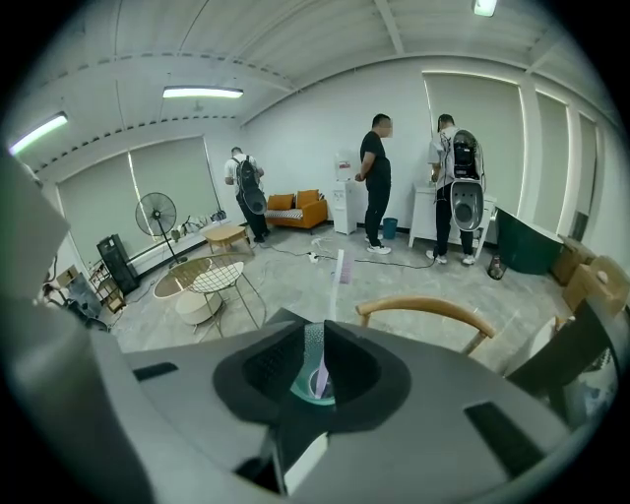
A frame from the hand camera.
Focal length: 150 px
1. does the camera sit more than 7 meters from the spot at x=205, y=186
Answer yes or no.
no
2. Can you tell if the spot at x=384, y=291 is closer to the camera than the spot at x=302, y=220? Answer yes or no.
yes
3. Is the spot at x=201, y=164 or the spot at x=258, y=322 the nearer one? Use a full sentence.
Out of the spot at x=201, y=164 and the spot at x=258, y=322, closest to the camera is the spot at x=258, y=322.
4. Say whether the spot at x=399, y=202 is located less than 1.2 meters from the camera that shot this. Answer yes or no.
no
5. Say the depth of the spot at x=420, y=170. Use meters. Use a full sentence.
Looking through the camera, the spot at x=420, y=170 is about 1.70 meters away.
6. Distance between the spot at x=384, y=291 and the spot at x=399, y=202 please
Use meters. Use a full sentence.
The segment joining the spot at x=384, y=291 and the spot at x=399, y=202 has a length of 1.56 meters.
7. Find the real distance, not the image one, between the spot at x=258, y=322 and the spot at x=302, y=220. Use meters. Use a full sentence.
The segment joining the spot at x=258, y=322 and the spot at x=302, y=220 has a length of 1.75 meters.
